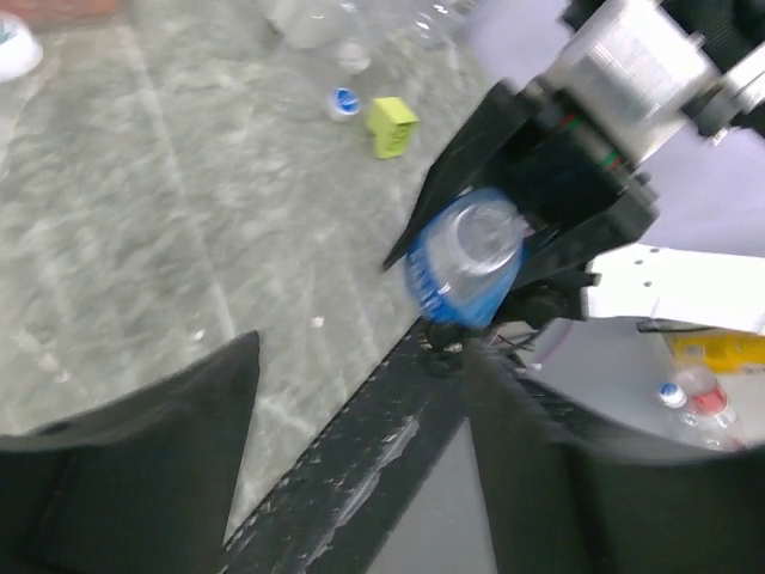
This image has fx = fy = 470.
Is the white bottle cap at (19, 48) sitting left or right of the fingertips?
Left.

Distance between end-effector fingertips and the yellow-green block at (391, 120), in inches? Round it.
15 in.

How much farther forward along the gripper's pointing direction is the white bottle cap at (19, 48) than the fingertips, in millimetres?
253 mm.

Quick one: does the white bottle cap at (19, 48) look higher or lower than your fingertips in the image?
Higher.

